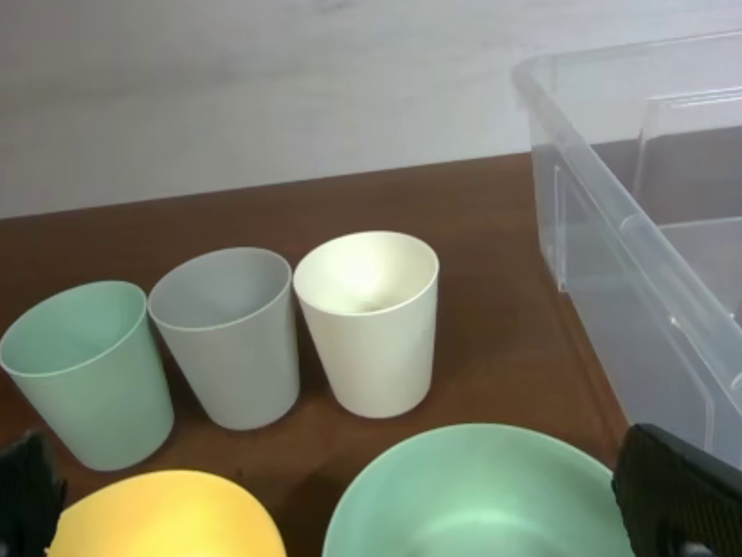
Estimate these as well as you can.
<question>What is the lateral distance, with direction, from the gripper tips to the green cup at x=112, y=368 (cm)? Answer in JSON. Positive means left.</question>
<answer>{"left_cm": 11.1}</answer>
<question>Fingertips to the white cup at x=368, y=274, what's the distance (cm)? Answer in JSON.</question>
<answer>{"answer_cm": 25.2}</answer>
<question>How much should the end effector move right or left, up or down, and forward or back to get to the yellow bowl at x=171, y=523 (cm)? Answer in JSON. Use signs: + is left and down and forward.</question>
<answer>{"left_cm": 7.5, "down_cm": 14.8, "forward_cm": 10.7}</answer>
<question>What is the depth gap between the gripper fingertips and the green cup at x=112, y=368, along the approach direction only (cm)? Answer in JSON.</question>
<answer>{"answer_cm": 15.6}</answer>
